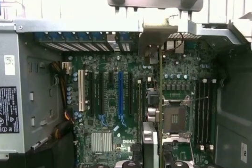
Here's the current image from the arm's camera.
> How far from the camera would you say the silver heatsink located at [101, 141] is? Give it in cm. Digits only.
39.6
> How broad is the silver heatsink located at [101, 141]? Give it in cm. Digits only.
4.4
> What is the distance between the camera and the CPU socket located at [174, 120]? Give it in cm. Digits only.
40.0
